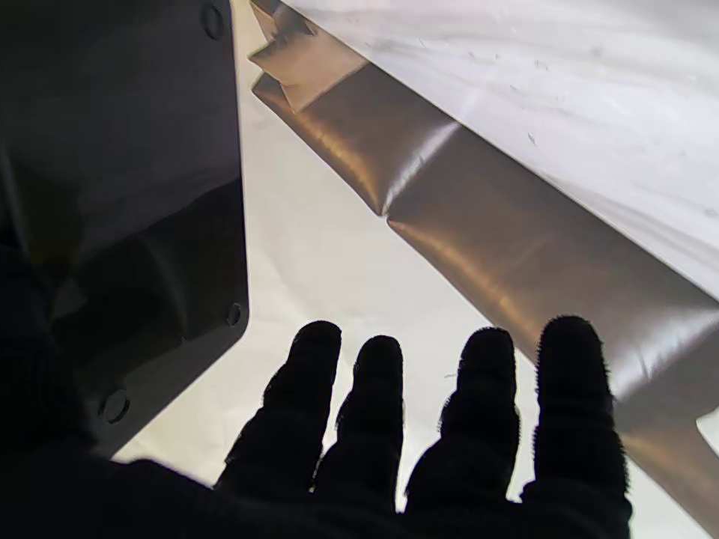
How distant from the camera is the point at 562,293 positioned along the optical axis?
528 millimetres

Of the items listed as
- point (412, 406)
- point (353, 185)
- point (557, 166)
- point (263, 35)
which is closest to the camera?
point (557, 166)

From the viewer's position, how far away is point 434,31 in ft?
1.245

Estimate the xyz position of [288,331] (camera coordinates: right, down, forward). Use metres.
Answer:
(-0.118, 0.102, 0.668)

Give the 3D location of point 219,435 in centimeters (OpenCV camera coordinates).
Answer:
(-24.2, 28.7, 68.9)

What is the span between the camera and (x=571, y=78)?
0.283 meters

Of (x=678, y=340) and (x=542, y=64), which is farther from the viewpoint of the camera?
(x=678, y=340)

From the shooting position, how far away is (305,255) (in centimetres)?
67.7

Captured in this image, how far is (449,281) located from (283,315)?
27.6 centimetres

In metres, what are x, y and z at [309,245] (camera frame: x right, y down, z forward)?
(-0.084, -0.040, 0.678)

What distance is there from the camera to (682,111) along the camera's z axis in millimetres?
230

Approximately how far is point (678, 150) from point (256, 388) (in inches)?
24.31

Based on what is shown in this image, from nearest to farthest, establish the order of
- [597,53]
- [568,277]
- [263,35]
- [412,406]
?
1. [597,53]
2. [568,277]
3. [412,406]
4. [263,35]

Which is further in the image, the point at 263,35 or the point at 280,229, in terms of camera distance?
the point at 263,35

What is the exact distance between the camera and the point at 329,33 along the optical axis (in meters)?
0.724

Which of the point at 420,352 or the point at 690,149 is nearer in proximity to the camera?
the point at 690,149

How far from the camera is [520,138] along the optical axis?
472mm

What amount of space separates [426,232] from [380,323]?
15.0 centimetres

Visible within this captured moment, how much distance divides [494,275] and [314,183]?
0.327 meters

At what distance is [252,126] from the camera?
76.5 cm

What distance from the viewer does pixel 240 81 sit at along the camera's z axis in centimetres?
79.5

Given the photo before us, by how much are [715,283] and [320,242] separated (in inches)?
19.25

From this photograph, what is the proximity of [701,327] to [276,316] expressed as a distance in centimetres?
56.0
